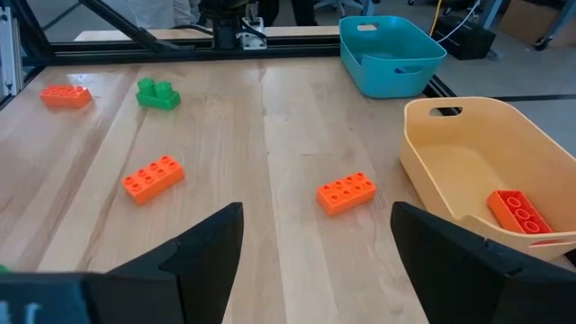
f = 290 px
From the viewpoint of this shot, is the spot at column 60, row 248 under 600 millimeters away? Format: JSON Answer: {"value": true}
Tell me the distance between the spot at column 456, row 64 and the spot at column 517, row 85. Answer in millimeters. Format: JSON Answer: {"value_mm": 467}
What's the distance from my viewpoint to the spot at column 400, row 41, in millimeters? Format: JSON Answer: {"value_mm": 578}
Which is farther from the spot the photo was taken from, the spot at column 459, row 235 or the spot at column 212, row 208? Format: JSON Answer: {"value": "spot at column 212, row 208"}
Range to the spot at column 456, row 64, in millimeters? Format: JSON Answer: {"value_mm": 2406}
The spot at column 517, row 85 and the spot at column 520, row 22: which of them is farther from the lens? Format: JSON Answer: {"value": "spot at column 520, row 22"}
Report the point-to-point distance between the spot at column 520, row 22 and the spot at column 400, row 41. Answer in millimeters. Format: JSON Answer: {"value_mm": 3139}
